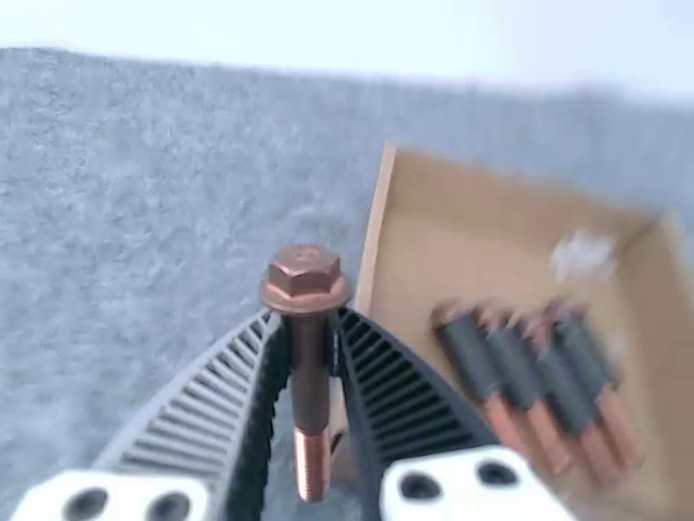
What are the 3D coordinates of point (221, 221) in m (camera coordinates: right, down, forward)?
(-0.064, -0.020, 0.255)

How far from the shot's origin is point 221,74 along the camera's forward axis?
1.124 ft

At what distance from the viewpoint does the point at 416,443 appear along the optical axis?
83 mm

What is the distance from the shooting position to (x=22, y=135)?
0.273 meters

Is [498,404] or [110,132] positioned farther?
[110,132]

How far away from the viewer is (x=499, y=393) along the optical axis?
0.661ft

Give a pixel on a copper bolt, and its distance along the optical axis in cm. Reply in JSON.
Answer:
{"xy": [306, 358], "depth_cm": 11.6}

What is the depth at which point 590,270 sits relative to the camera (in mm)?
269

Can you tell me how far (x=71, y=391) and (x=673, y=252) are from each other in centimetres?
27.3

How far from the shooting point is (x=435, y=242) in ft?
0.874

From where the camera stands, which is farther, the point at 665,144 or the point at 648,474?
the point at 665,144

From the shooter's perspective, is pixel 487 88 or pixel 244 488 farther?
pixel 487 88

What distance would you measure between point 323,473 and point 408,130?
250mm

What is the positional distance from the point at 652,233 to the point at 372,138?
17.0 centimetres

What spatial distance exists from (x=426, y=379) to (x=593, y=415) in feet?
0.461

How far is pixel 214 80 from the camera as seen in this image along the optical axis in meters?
0.336

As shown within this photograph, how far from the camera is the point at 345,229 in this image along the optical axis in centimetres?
26.5

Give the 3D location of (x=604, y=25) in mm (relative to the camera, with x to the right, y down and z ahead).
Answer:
(199, -181, 376)
